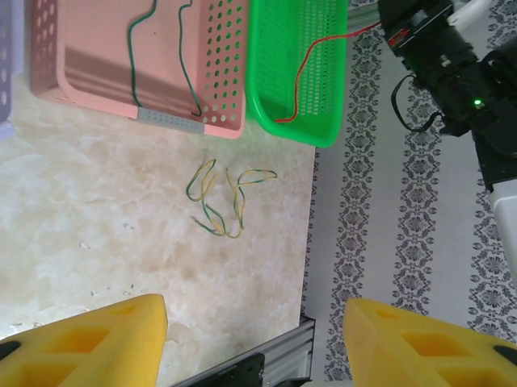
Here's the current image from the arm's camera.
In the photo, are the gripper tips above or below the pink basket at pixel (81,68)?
Below
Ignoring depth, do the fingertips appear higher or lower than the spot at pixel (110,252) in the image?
Lower
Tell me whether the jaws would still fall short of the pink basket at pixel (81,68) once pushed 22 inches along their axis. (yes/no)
No
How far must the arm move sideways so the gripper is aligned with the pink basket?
6.8 inches to the left
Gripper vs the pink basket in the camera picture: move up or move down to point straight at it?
Up
